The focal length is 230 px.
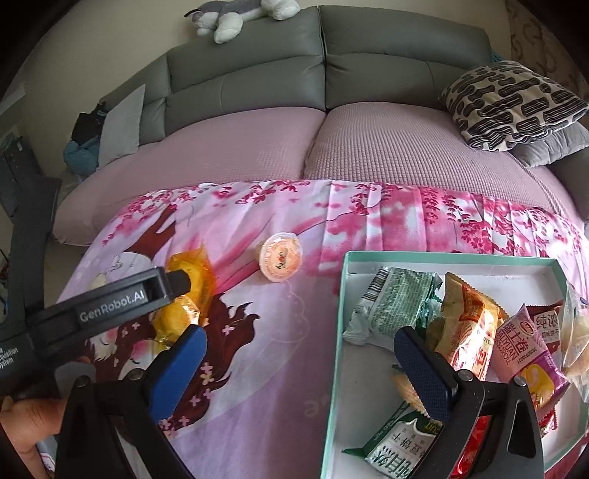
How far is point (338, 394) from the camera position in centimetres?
14.6

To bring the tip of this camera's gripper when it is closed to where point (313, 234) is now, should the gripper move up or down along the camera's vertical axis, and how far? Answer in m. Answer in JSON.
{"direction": "up", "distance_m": 0.065}

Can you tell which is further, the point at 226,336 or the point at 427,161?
the point at 427,161

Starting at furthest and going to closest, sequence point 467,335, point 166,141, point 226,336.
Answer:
point 166,141
point 226,336
point 467,335

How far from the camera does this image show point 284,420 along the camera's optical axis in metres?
0.140

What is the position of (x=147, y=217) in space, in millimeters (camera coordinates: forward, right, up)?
(330, -266, 74)

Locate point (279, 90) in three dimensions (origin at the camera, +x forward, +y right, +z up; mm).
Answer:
(679, -73, 641)

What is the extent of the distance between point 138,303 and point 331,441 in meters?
0.144

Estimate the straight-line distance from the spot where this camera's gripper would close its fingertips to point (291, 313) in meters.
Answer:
0.070

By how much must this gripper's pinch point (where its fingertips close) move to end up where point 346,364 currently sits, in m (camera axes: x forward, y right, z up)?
(0.031, 0.036, -0.045)

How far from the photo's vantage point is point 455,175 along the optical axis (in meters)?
0.299

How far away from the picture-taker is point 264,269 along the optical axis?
0.206 meters

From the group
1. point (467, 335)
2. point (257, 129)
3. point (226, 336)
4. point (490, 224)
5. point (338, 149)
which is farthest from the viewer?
point (257, 129)

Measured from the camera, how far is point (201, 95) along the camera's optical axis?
0.725 metres

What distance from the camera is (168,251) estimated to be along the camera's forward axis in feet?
0.854

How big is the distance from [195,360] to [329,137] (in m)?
0.499

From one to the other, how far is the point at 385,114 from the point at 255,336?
0.625 m

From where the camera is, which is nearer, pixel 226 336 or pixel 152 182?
pixel 226 336

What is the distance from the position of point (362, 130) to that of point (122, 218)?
54.1cm

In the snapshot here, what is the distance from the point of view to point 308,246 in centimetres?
24.1

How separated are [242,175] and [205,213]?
0.428ft

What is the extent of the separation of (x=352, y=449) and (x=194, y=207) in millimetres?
358

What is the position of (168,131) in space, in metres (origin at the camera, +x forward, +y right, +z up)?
(0.854, -0.645, 0.636)

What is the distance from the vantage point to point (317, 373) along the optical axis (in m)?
0.161

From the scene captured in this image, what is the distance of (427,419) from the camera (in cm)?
10.1

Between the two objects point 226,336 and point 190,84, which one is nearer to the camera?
point 226,336

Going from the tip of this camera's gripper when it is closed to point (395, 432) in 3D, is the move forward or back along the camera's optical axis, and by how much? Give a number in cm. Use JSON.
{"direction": "back", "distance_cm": 2.8}
